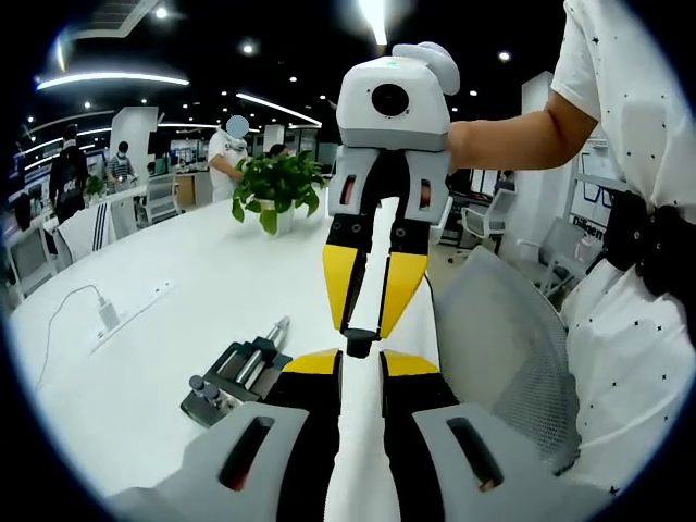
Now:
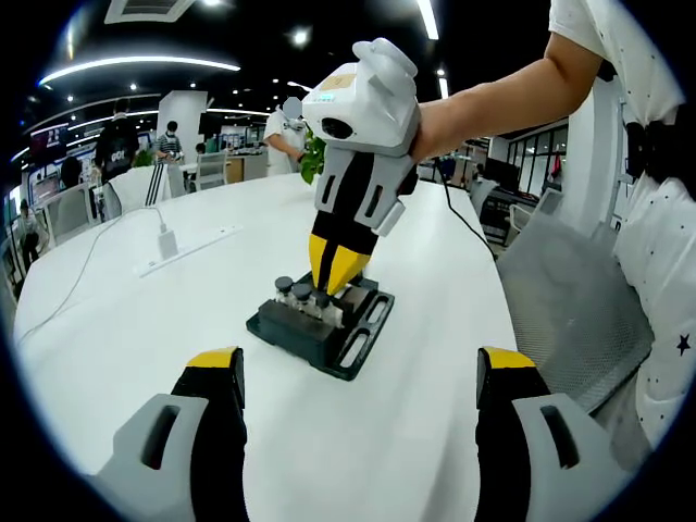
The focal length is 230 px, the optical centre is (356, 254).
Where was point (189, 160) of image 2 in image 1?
[140, 182]
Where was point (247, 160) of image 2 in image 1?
[197, 177]
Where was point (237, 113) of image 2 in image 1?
[188, 127]
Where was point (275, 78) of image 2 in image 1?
[224, 91]
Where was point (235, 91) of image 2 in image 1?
[185, 105]
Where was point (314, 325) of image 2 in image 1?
hidden
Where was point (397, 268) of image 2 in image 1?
[319, 328]
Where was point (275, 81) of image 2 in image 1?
[224, 93]
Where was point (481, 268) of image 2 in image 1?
[415, 311]
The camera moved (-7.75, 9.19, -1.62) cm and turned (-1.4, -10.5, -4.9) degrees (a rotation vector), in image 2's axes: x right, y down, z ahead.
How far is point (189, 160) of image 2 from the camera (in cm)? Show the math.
In image 1: (140, 182)
Lens distortion: too large to triangulate
Depth by eye: about 436.0 cm
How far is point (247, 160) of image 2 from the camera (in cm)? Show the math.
In image 1: (197, 177)
Lens distortion: too large to triangulate
Depth by eye: about 431.4 cm
